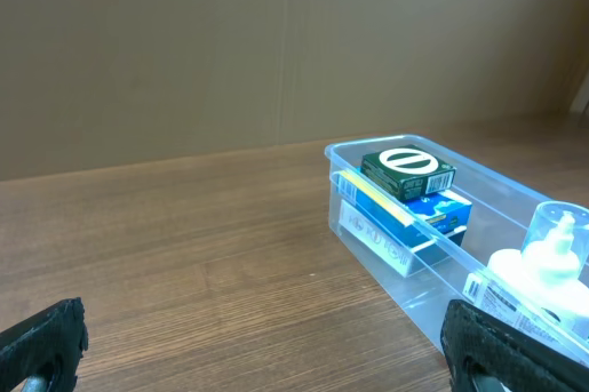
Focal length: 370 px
> how far do the fingers have to go forward to get to the green box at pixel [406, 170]
(in cm)
25.1 centimetres ahead.
> What's the straight-line gap from fingertip to the bottle? (in cm)
Around 20.5 centimetres, I'd say.
> Relative to the gripper, how far over to the left or right is the container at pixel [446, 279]? (in cm)
It comes to 12.9 centimetres to the right.
> Is the green box rightward of where the gripper currently is? Reply YES or NO.
YES
